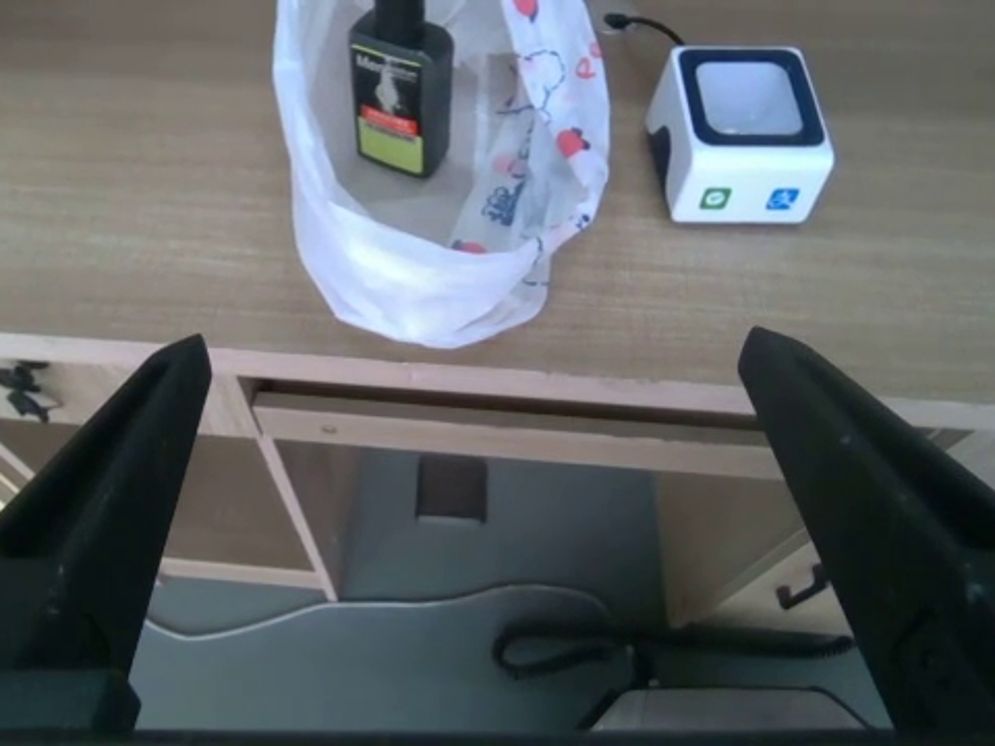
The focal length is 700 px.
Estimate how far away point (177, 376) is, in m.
0.113
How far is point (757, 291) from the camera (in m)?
0.437
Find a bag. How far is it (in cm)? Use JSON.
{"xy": [430, 251], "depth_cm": 33.2}
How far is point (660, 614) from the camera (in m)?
1.012
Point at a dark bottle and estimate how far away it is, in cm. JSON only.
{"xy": [401, 44], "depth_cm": 41.5}
